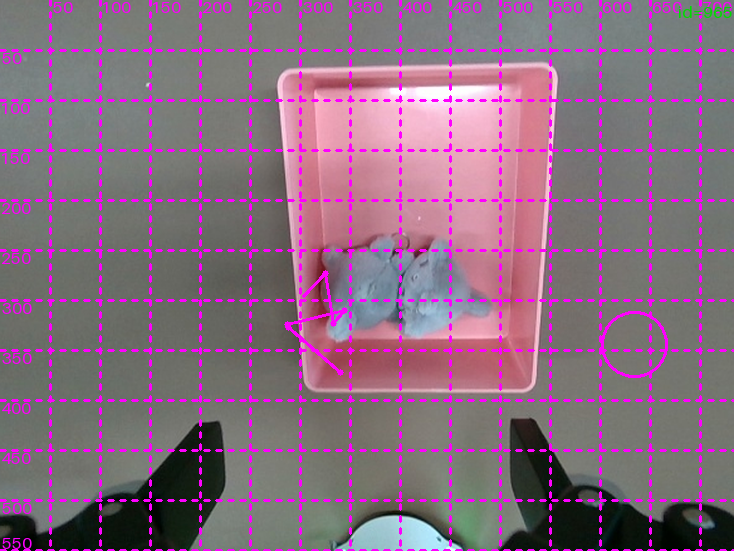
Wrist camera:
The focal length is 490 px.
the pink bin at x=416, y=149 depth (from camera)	53 cm
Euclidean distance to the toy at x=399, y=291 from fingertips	37 cm
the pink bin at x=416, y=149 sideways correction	3 cm right
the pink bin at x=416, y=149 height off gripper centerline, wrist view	13 cm up
